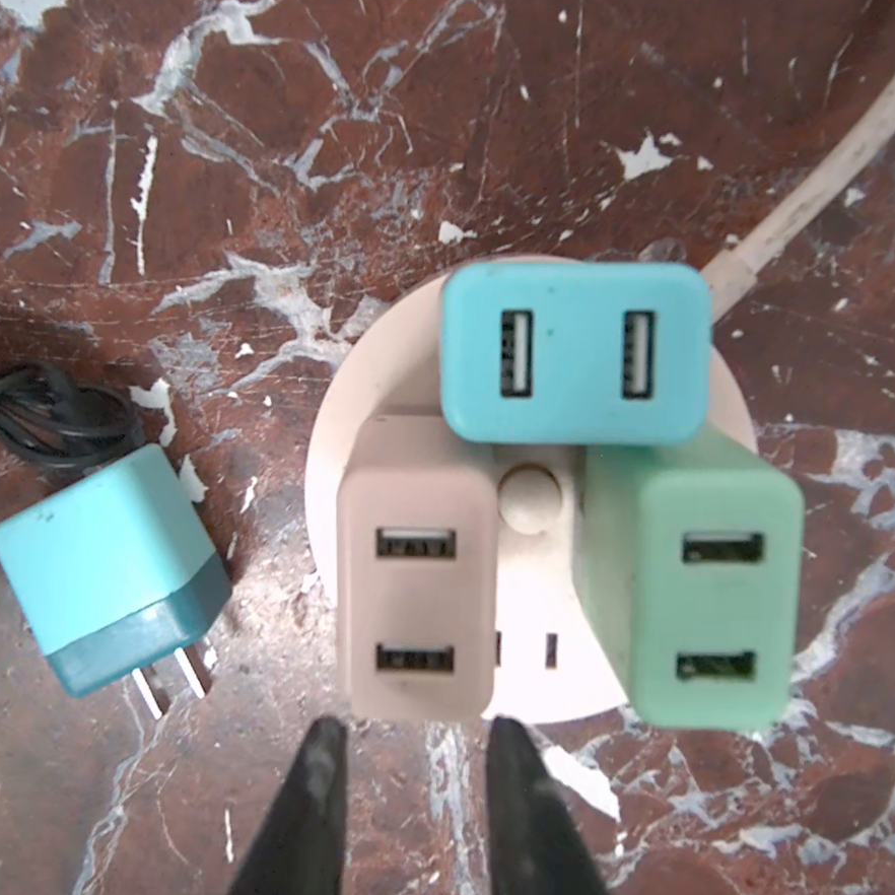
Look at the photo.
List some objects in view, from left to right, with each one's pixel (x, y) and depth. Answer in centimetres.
pink USB charger: [418, 530], 10.9 cm
blue USB charger: [532, 352], 10.4 cm
white round power strip: [552, 668], 15.8 cm
green USB charger: [687, 565], 10.7 cm

